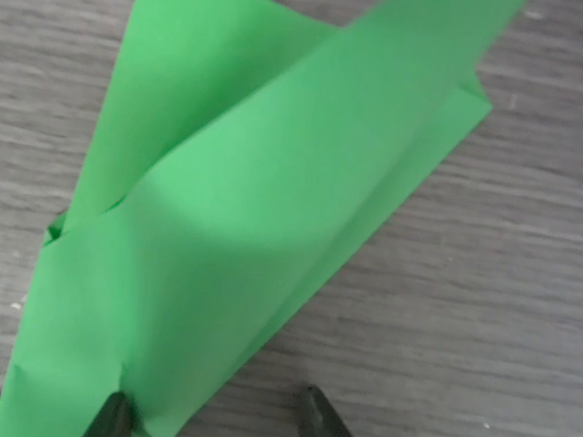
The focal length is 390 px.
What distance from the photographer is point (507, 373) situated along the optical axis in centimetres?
10.8

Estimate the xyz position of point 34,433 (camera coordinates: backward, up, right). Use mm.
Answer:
(-91, -50, -64)

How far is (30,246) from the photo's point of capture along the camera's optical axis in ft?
0.27

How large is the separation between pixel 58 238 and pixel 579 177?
0.12 meters

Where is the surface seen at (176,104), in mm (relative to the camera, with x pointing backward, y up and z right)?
(-78, 23, -24)

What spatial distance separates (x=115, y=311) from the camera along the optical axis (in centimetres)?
8.6

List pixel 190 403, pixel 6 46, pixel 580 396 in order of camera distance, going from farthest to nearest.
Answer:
1. pixel 580 396
2. pixel 190 403
3. pixel 6 46

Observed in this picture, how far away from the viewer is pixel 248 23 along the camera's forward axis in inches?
3.02

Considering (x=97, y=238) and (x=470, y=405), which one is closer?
(x=97, y=238)

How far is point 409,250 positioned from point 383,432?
0.146ft

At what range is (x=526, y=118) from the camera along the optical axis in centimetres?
9.2

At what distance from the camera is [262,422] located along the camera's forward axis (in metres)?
0.10

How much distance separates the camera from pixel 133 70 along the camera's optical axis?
0.247ft

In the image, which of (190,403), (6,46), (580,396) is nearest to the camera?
(6,46)

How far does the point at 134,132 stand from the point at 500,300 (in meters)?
0.09

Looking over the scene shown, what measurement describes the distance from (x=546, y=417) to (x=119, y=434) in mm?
102

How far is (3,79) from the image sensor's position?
0.07 meters

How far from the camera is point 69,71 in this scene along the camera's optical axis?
0.07 meters

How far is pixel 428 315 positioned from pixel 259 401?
0.147 ft

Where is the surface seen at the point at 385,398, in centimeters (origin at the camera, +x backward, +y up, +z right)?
(-10.5, -4.1, 2.2)

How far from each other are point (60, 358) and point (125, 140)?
0.05 metres

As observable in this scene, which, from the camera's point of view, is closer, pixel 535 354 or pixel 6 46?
pixel 6 46

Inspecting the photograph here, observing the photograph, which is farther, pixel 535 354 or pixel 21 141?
pixel 535 354
